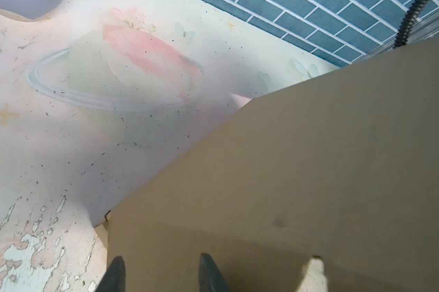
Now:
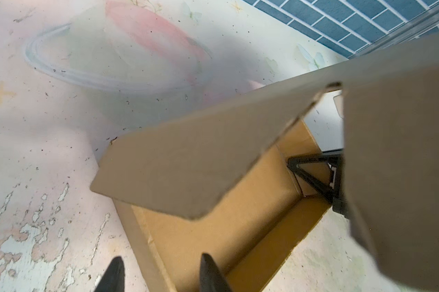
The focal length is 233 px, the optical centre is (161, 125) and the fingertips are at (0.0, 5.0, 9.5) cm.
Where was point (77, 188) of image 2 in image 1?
[74, 200]
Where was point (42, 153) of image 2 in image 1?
[42, 168]
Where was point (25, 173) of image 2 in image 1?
[26, 187]
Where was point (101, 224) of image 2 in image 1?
[95, 233]
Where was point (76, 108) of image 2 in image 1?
[73, 126]
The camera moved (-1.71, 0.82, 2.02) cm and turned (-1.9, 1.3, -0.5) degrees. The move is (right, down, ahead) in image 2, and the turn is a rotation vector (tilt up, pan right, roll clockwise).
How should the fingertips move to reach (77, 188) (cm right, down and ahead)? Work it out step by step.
Same point in image 1: (74, 200)
Lens distortion: small
Without the rotation = (74, 200) rotated by (1.9, -1.3, 0.5) degrees = (68, 191)
Parallax in x = 68 − 77 = -9 px, too small to triangulate
Depth by eye ≈ 21.8 cm
Right of the camera ≈ -7.8 cm
Down from the camera ≈ 5.5 cm
Offset = (right, down, depth) − fingertips = (-7.8, 5.5, 21.8) − (0.0, 5.0, 9.5) = (-7.8, 0.5, 12.3) cm
Would closing now pinch that exact spot? no
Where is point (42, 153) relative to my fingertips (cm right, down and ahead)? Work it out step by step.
Same point in image 1: (42, 168)
Lens distortion: small
Without the rotation = (42, 168) rotated by (1.9, -1.3, 0.5) degrees = (36, 159)
Parallax in x = 36 − 42 = -6 px, too small to triangulate
Depth by eye ≈ 21.5 cm
Right of the camera ≈ -10.9 cm
Down from the camera ≈ 2.4 cm
Offset = (right, down, depth) − fingertips = (-10.9, 2.4, 21.5) − (0.0, 5.0, 9.5) = (-10.9, -2.6, 12.0) cm
Would closing now pinch that exact spot? no
